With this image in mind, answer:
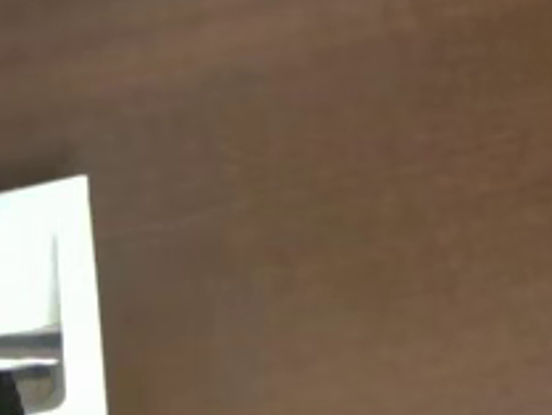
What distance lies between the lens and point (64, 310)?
0.451 metres

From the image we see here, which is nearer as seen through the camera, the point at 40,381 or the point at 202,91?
the point at 40,381

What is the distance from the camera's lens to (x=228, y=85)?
1.743ft

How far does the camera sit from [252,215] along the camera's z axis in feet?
1.647

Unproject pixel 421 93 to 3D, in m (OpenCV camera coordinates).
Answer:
(0.088, -0.068, 0.507)

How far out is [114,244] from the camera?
0.511 m

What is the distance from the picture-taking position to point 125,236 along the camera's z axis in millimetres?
511

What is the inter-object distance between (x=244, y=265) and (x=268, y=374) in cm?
6.0

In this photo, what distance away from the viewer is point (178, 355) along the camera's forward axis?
484 millimetres

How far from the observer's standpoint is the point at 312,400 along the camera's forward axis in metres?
0.463

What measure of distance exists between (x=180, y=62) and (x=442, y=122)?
0.167m

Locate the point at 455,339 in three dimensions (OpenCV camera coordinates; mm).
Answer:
(97, 70, 459)

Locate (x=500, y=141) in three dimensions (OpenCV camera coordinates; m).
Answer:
(0.132, -0.038, 0.490)

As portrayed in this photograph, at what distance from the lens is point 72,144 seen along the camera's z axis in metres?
0.536

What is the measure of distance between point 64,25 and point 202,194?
15.1cm

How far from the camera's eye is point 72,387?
0.438 meters

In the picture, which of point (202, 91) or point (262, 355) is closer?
point (262, 355)

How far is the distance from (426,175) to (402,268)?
0.056 metres

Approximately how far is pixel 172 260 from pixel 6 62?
0.174 m

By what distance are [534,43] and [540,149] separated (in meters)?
0.071
